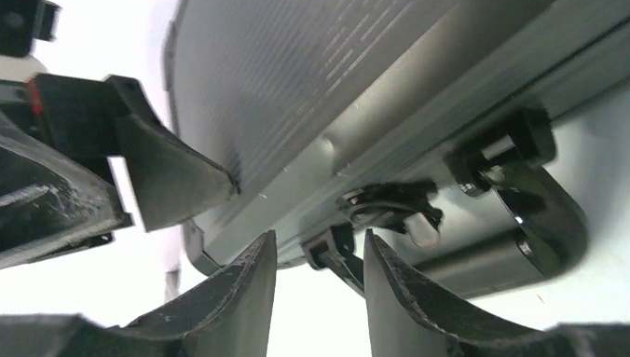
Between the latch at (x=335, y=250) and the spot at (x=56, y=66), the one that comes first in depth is the latch at (x=335, y=250).
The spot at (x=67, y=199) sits 156 mm from the camera.
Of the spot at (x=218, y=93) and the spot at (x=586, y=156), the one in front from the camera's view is the spot at (x=586, y=156).
